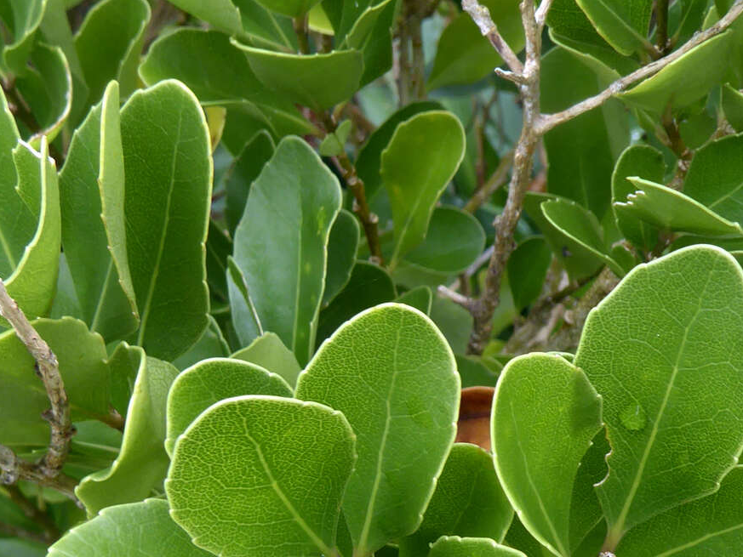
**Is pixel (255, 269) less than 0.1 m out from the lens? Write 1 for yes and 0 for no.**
0

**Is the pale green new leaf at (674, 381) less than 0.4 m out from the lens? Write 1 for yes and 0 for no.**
1

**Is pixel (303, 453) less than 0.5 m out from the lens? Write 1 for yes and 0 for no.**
1

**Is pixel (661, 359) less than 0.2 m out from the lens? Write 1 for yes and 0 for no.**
0

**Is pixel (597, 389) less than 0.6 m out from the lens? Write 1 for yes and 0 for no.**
1

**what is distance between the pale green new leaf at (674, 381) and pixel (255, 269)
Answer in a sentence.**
A string stretched from the pale green new leaf at (674, 381) to pixel (255, 269) would measure 11.0 cm.

